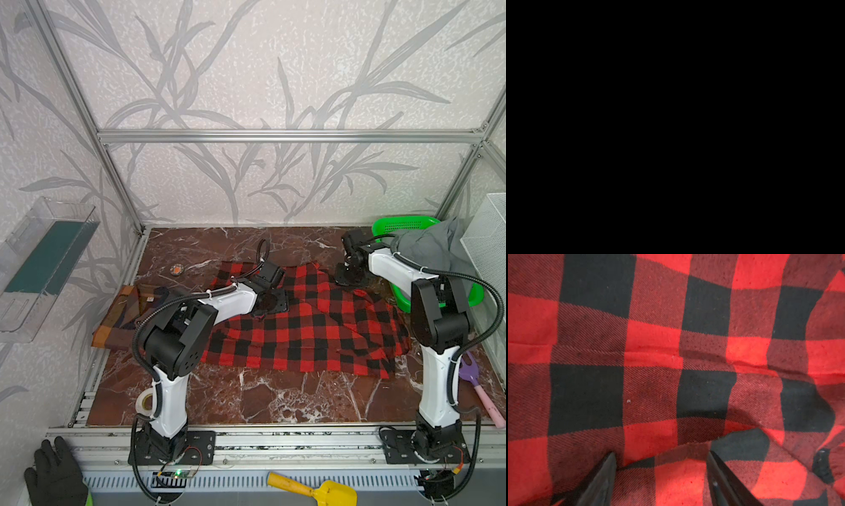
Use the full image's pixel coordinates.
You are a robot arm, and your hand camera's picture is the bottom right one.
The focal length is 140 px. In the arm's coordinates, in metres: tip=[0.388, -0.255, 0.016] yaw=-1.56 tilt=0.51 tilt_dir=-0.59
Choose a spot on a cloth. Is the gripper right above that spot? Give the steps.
Cloth: at (656, 363)
Spot straight below the gripper: (658, 461)
Offset right in the image ≈ -0.002 m
Offset up in the image ≈ 0.060 m
Image right, in the arm's axes = (cos(yaw), sin(yaw)) = (cos(-1.56), sin(-1.56)) = (0.011, -1.000)
Image up, in the arm's axes = (-sin(yaw), cos(yaw)) = (1.000, 0.011)
Move = offset right · image right + offset up · image up = -0.002 · (0.011, -1.000) + 0.060 · (1.000, 0.011) = (0.060, 0.003) m
Goal = tip + move = (0.388, -0.255) + (0.060, 0.003) = (0.448, -0.252) m
Distance to move = √(0.060² + 0.003²) = 0.060 m
Lined up (within 0.02 m)? 0.060 ≥ 0.02, so no
